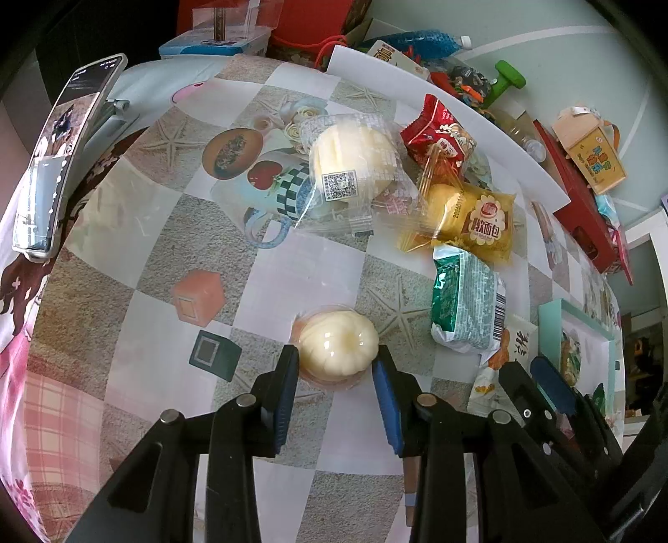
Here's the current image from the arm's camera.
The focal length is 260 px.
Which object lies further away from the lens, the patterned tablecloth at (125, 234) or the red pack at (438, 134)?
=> The red pack
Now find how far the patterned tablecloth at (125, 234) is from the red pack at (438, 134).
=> About 21.1 cm
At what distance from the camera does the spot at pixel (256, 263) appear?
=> About 13.7 cm
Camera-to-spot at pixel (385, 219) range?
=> About 14.9 cm
